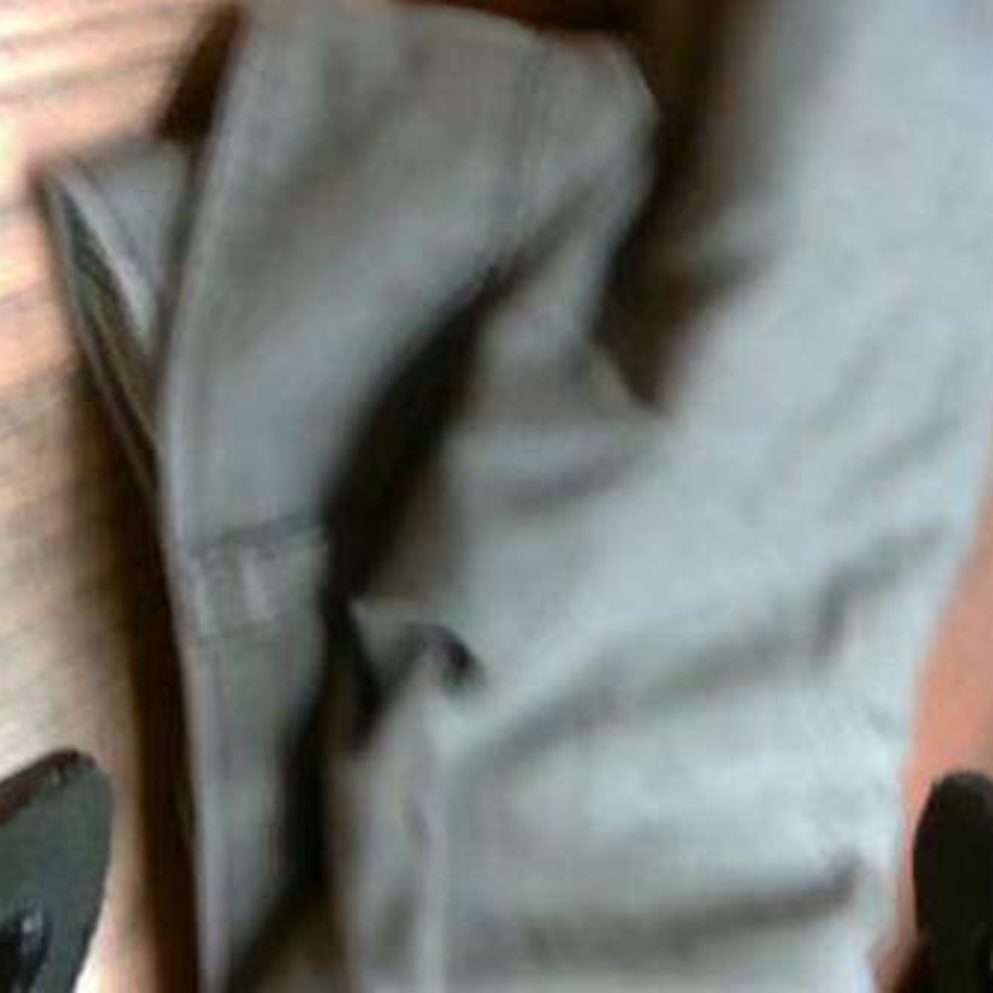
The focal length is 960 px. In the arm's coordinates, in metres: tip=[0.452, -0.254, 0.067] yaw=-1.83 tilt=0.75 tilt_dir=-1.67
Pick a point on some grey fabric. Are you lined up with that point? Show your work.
Grey fabric: at (548, 311)
Going straight down, the gripper lands at: (232, 594)
Gap right in the picture ≈ 0.039 m
Gap up in the picture ≈ 0.038 m
Picture right, in the arm's axes = (cos(yaw), sin(yaw)) = (cos(-1.83), sin(-1.83)) = (-0.256, -0.967)
Picture up, in the arm's axes = (-sin(yaw), cos(yaw)) = (0.967, -0.256)
Move = gap right × picture right + gap up × picture up = 0.039 × (-0.256, -0.967) + 0.038 × (0.967, -0.256) = (0.027, -0.047) m
Target = tip + move = (0.452, -0.254) + (0.027, -0.047) = (0.479, -0.301) m
Length of the move = √(0.027² + (-0.047)²) = 0.054 m
Lined up (within 0.02 m)? 0.054 ≥ 0.02, so no
